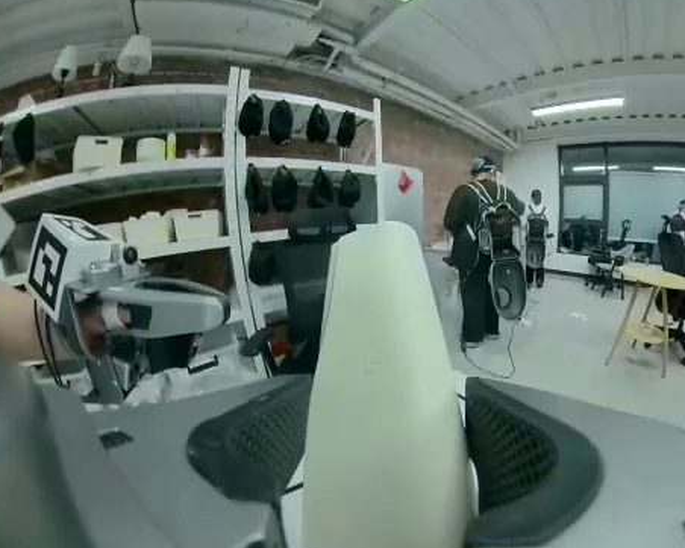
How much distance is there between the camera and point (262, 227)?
1746 millimetres

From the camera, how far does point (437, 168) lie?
2.777m

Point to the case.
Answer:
(378, 395)

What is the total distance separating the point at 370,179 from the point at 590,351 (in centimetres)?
230.2

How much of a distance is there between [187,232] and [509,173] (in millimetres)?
5285

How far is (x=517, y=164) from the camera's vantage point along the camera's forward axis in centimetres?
349.3

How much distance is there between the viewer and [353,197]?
1491mm

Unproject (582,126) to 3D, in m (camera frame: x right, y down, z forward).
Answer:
(4.042, -2.655, 2.158)

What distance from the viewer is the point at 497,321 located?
165.5 centimetres

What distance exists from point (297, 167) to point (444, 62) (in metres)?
2.274

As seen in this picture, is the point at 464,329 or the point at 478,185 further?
the point at 464,329

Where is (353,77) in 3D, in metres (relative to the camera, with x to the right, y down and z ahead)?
(0.022, -1.896, 1.816)

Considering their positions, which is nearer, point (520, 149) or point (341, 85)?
point (341, 85)

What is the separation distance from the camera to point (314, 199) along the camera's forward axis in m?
1.394

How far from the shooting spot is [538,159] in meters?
3.109

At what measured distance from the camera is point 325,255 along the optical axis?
120.0cm

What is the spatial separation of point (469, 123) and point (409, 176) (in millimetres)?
1954

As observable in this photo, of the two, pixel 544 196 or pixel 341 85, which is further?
pixel 544 196
